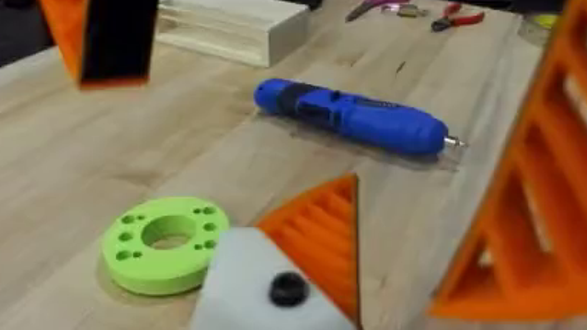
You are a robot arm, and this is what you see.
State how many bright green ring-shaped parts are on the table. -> one
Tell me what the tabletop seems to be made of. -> The tabletop seems to be made of light-coloured wood.
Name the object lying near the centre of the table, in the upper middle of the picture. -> a blue electric screwdriver
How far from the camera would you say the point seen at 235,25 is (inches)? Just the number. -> 26.9
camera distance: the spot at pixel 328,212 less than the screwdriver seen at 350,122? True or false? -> true
